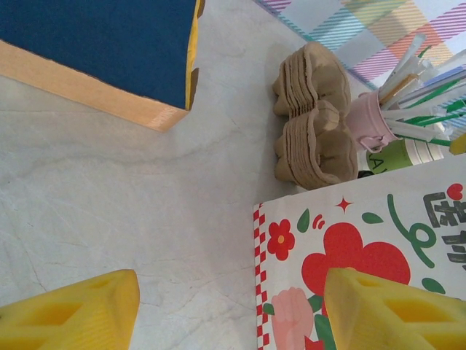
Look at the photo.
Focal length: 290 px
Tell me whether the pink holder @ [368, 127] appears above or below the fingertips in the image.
above
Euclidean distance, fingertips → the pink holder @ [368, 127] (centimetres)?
44.5
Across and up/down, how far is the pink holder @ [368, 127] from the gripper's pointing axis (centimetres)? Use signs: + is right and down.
[22.5, 5.9]
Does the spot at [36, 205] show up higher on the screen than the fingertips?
yes
